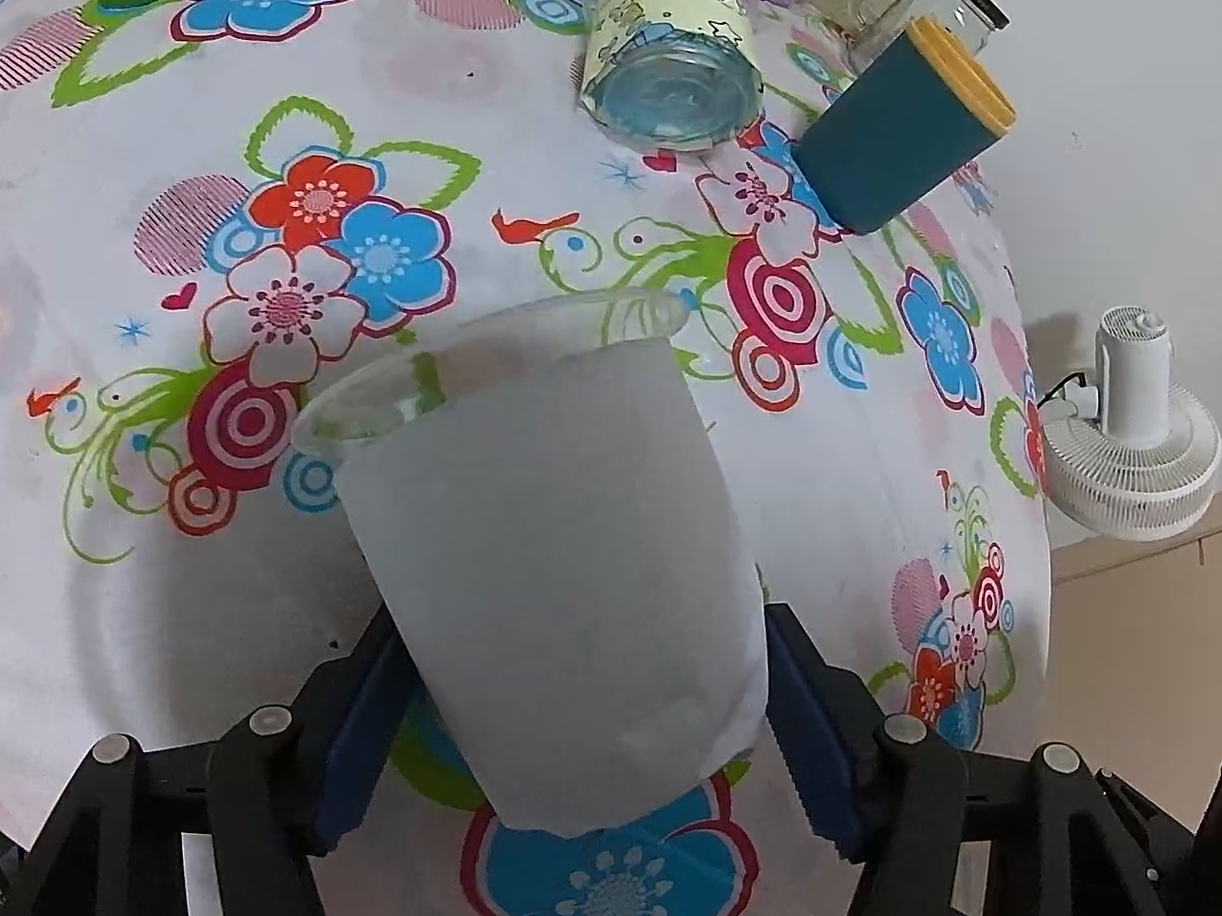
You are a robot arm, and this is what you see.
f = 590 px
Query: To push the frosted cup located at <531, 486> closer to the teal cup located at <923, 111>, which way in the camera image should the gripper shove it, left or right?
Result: right
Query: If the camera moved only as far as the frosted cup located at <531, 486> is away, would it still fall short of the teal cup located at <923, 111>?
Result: yes
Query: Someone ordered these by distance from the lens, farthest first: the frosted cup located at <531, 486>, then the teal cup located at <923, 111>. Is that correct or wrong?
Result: wrong
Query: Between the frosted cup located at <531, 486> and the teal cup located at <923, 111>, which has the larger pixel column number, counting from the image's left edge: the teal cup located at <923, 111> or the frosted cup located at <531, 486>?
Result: the teal cup
